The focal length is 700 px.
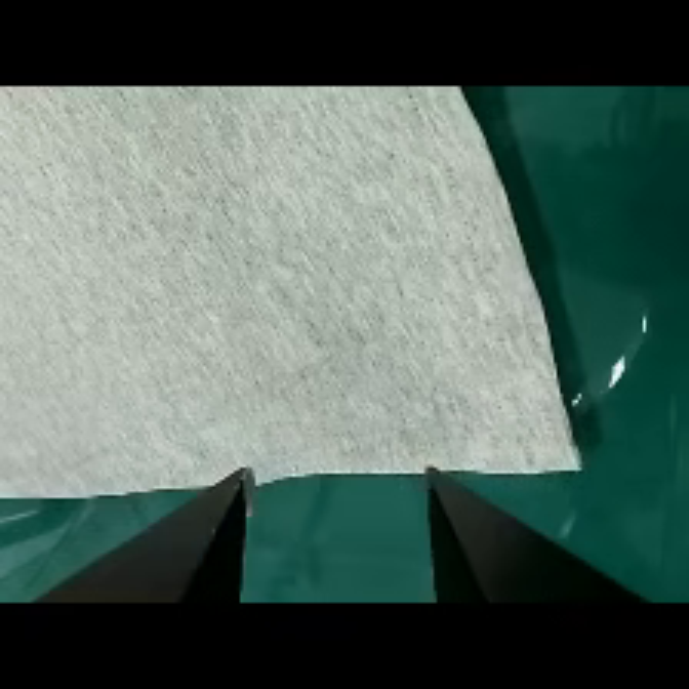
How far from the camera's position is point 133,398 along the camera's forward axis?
30.0 cm

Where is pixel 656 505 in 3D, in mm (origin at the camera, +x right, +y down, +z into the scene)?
(117, 40, 232)

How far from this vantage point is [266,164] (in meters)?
0.229

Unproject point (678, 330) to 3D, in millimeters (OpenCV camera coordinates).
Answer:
(110, -15, 205)

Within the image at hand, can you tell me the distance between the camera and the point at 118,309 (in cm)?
28.1

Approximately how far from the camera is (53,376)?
1.030 ft

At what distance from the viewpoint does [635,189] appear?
0.194 meters

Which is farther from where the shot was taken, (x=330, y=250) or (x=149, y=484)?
(x=149, y=484)

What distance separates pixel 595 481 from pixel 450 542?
119mm

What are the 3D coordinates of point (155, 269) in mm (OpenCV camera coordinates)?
(-54, -43, 265)

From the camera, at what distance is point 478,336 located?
22.7 cm

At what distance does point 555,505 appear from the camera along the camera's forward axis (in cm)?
24.6

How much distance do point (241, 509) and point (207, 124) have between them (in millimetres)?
136

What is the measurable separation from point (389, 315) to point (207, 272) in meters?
0.069

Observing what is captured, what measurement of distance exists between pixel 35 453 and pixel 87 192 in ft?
0.469

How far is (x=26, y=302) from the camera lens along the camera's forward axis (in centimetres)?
30.1

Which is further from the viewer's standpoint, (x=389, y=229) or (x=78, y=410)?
(x=78, y=410)

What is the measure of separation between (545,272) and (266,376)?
10.7 cm

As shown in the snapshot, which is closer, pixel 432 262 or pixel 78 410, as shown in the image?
pixel 432 262

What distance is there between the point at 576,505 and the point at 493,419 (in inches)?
1.69

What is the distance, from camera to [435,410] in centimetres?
24.4
